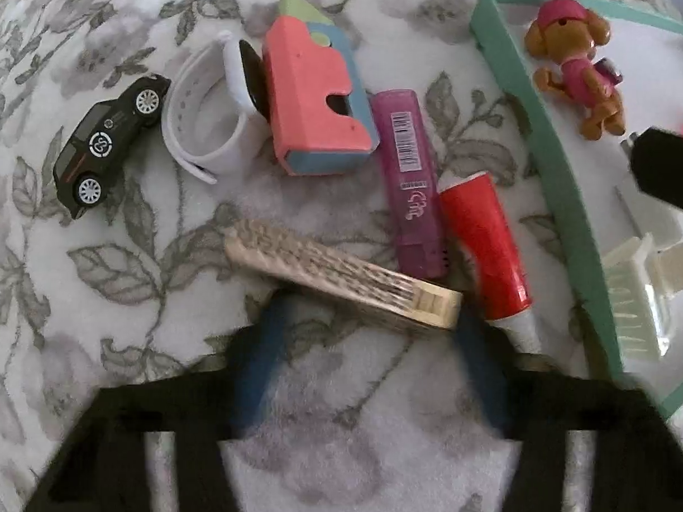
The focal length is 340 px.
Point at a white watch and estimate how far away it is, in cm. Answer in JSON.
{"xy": [206, 121], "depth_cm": 14.0}
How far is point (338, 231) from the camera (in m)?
0.13
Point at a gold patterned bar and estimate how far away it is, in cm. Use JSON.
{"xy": [345, 272], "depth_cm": 11.1}
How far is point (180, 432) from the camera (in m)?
0.05
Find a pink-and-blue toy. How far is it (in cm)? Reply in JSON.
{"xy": [311, 104], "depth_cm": 11.5}
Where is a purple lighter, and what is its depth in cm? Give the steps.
Location: (413, 172)
Edges: (386, 189), (436, 181)
Size in the image = √((436 − 386)² + (189 − 181)²) = 51 px
Physical size ≈ 2.0 cm
Distance from the camera = focal length × physical size ÷ size in the image = 340 × 2.0 ÷ 51 = 13.3 cm
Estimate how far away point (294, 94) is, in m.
0.11
